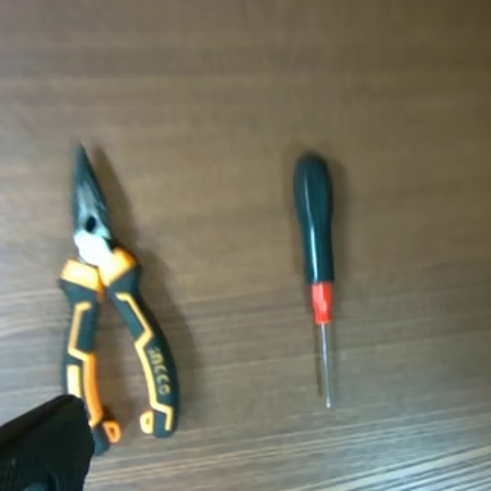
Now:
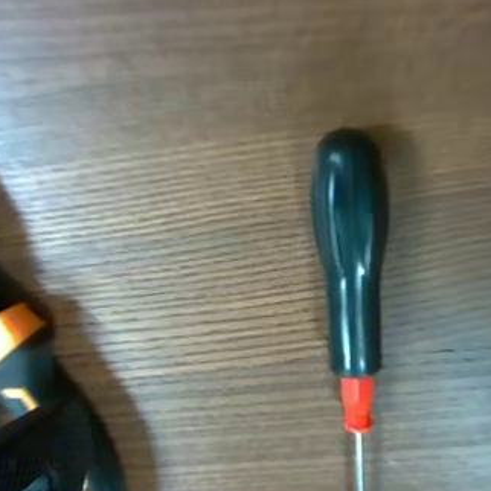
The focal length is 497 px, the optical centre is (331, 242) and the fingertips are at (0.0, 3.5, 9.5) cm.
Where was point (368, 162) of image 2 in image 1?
[322, 167]
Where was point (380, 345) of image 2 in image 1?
[333, 267]
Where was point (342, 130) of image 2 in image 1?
[307, 154]
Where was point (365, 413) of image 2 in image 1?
[326, 309]
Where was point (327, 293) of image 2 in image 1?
[302, 237]
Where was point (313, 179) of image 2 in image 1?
[293, 180]
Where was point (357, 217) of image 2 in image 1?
[318, 193]
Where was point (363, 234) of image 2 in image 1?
[321, 201]
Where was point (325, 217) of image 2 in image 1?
[301, 194]
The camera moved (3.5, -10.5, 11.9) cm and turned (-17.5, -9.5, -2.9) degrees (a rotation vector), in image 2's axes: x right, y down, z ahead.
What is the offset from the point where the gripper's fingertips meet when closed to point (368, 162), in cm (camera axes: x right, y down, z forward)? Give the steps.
In image 1: (322, 167)
Lens distortion: small
Corrected for the turn = (322, 167) rotated by (17.5, 9.5, 2.9) degrees = (417, -2)
Disparity in y = -2 - 162 = -164 px
Pixels from centre = -2 - 242 = -244 px
Depth = (focal length × move down - pixels from centre × move ahead) / disparity = (497 × (-10.5) - (-244) × 11.9) / (-164) = (-5218.5 - (-2903.6)) / (-164) = -2314.9 / (-164) = 14.1 cm
Right of the camera = (x - centre x) × depth / focal length = (368 - 331) × 14.1 / 497 = 1.0 cm
Down from the camera = (y - centre y) × depth / focal length = (162 - 242) × 14.1 / 497 = -2.3 cm
From the fingertips = (right, down, depth) - fingertips = (1.0, -2.3, 14.1) - (0.0, 3.5, 9.5) = (1.0, -5.8, 4.6) cm
Is that point where the fingertips would close? no
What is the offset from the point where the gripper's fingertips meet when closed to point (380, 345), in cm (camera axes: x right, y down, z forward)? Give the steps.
In image 1: (333, 267)
Lens distortion: small
Corrected for the turn = (333, 267) rotated by (17.5, 9.5, 2.9) degrees = (421, 114)
Disparity in y = 114 - 345 = -231 px
Pixels from centre = 114 - 242 = -128 px
Depth = (focal length × move down - pixels from centre × move ahead) / disparity = (497 × (-10.5) - (-128) × 11.9) / (-231) = (-5218.5 - (-1523.2)) / (-231) = -3695.3 / (-231) = 16.0 cm
Right of the camera = (x - centre x) × depth / focal length = (380 - 331) × 16.0 / 497 = 1.6 cm
Down from the camera = (y - centre y) × depth / focal length = (345 - 242) × 16.0 / 497 = 3.3 cm
From the fingertips = (right, down, depth) - fingertips = (1.6, 3.3, 16.0) - (0.0, 3.5, 9.5) = (1.6, -0.2, 6.5) cm
Is that point where the fingertips would close? no
